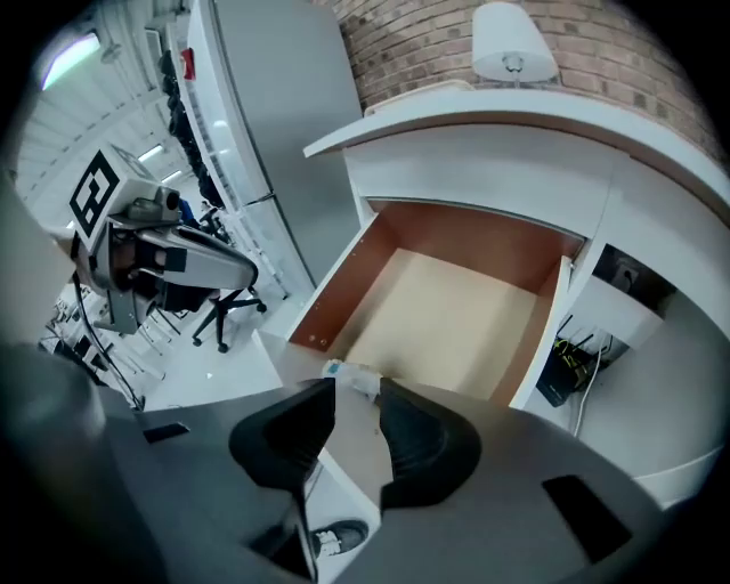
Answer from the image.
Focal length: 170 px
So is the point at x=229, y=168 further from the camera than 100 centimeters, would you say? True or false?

false

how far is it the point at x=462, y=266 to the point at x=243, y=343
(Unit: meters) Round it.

1.23 meters

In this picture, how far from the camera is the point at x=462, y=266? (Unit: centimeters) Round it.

27 centimeters

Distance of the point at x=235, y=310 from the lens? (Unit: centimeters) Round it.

122 centimeters

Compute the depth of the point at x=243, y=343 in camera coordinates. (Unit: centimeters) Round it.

97 centimeters

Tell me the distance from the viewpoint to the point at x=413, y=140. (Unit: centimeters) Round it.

14 centimeters

